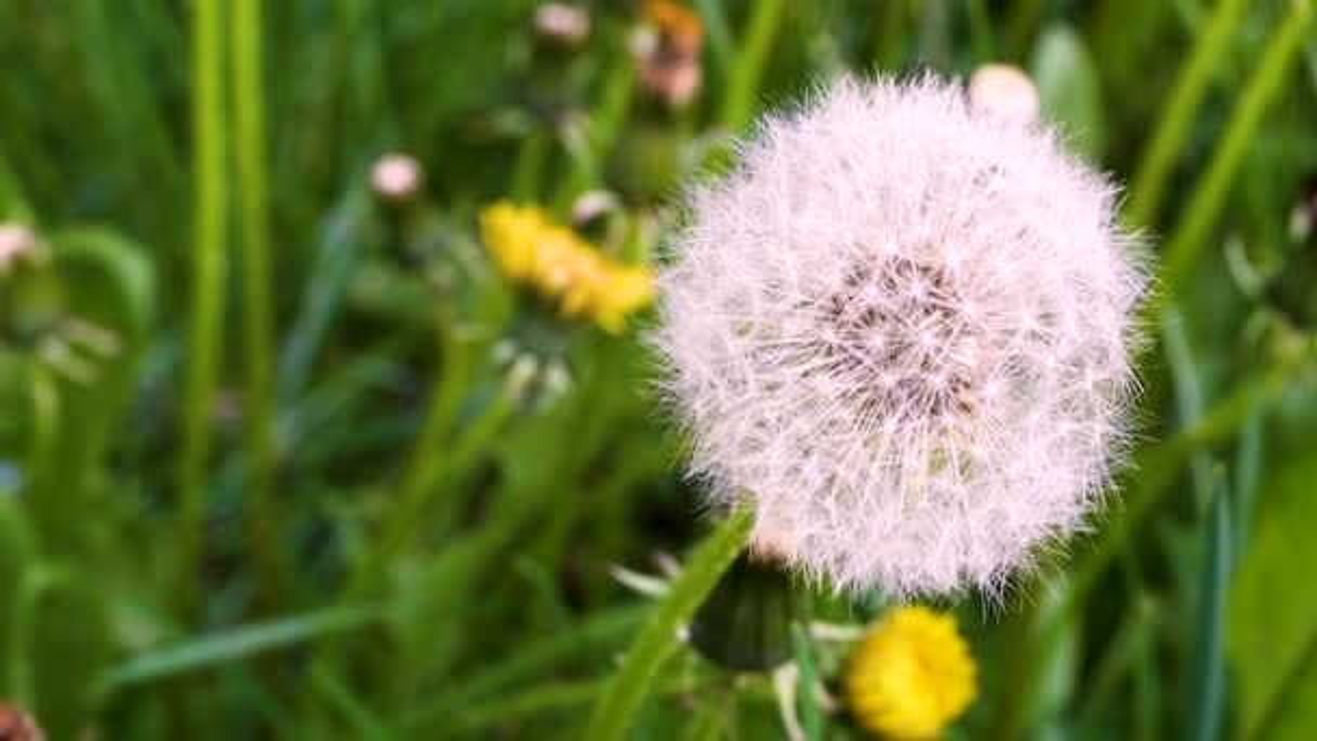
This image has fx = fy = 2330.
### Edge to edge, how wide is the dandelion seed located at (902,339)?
4.8 cm

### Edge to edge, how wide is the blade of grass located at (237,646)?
0.4 cm

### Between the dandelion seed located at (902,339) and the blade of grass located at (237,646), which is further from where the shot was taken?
The blade of grass

